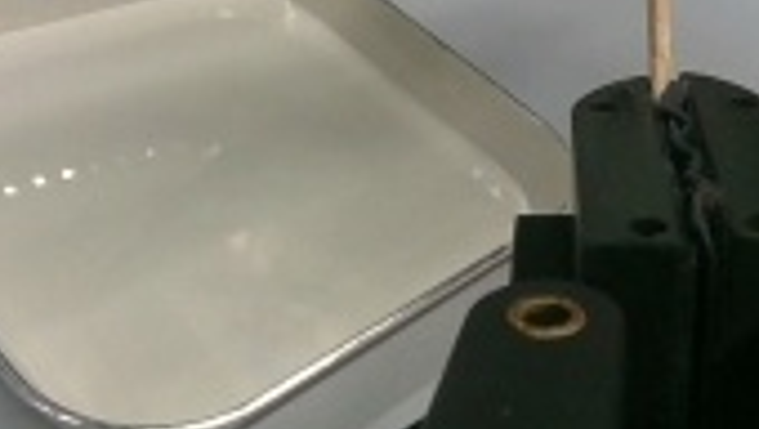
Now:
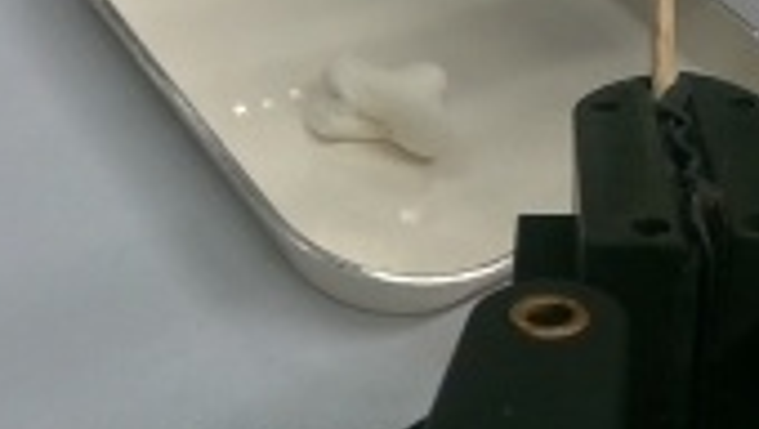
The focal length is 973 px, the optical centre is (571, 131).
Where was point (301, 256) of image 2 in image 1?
[52, 416]
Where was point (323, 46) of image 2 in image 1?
[91, 170]
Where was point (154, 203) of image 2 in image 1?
out of view
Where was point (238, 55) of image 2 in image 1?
out of view
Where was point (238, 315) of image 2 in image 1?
out of view
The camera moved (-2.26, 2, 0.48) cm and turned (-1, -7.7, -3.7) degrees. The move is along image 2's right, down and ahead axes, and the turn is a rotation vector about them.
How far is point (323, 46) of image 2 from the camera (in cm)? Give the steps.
Match in image 1: (91, 170)
Lens distortion: small
Without the rotation = (91, 170) rotated by (1, 7.7, 3.7) degrees = (244, 126)
Parallax in y = 126 - 46 = 80 px
Pixels from centre = 126 - 131 = -5 px
Depth = (focal length × move down - pixels from centre × move ahead) / parallax = (973 × 2 - (-5) × 0.48) / 80 = (1946 - (-2.4)) / 80 = 1948.4 / 80 = 24.4 cm
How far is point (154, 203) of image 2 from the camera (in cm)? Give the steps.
Match in image 1: out of view, so can't triangulate
Depth by eye ≈ 19.3 cm
